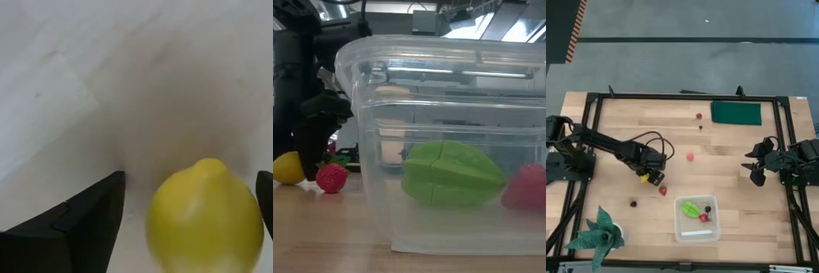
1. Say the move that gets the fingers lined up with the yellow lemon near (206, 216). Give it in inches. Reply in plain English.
In the wrist camera view, aligning the jaws with the yellow lemon near (206, 216) takes a move of 0.2 inches right and 0.1 inches down.
